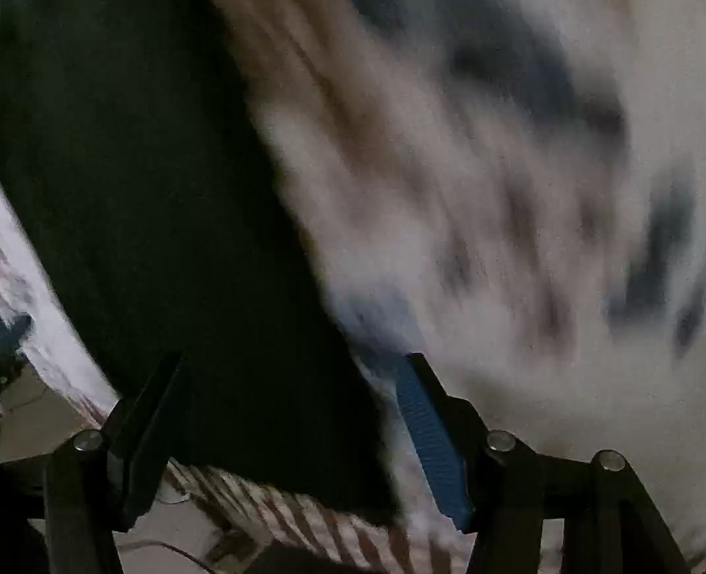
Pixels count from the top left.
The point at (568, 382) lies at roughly 15.0 cm from the camera.
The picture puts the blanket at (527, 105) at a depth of 10.6 cm.
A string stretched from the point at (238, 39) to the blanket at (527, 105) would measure 11.2 cm.
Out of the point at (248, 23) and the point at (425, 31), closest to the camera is the point at (425, 31).
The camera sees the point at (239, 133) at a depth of 16.1 cm.
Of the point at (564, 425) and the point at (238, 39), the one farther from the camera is the point at (564, 425).
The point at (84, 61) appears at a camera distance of 17.6 cm.
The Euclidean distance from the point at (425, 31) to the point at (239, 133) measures 9.1 cm.
